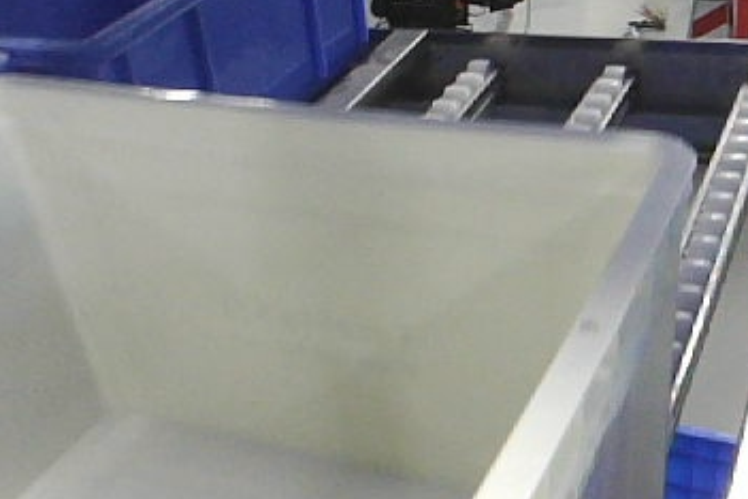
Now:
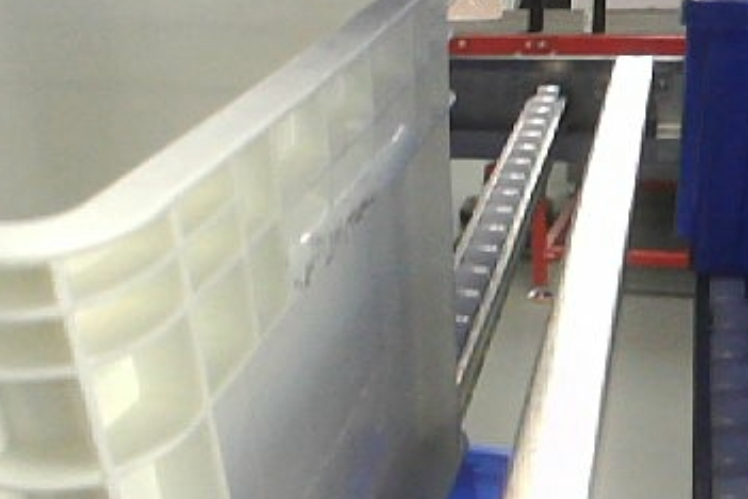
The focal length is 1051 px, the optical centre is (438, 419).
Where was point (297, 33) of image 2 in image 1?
[543, 193]
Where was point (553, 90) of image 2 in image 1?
out of view
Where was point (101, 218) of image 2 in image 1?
out of view
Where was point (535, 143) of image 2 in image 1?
out of view
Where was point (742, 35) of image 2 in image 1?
out of view
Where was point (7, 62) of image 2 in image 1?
[284, 190]
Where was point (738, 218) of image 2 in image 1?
out of view
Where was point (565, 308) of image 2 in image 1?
out of view
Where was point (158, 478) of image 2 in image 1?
out of view
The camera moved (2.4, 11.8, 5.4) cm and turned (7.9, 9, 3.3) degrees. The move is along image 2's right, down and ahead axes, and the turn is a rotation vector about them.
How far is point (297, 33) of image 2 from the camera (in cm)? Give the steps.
In image 1: (543, 193)
Lens distortion: small
Without the rotation = (543, 193) rotated by (-7.9, -9, -3.3) degrees = (368, 341)
Disparity in y = 341 - 33 = 308 px
Pixels from centre = 341 - 419 = -78 px
Depth = (focal length × move down - pixels from centre × move ahead) / disparity = (1051 × 11.8 - (-78) × 5.4) / 308 = (12401.8 - (-421.2)) / 308 = 12823 / 308 = 41.6 cm
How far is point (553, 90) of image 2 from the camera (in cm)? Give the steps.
In image 1: out of view, so can't triangulate
Estimated depth ≈ 96.4 cm
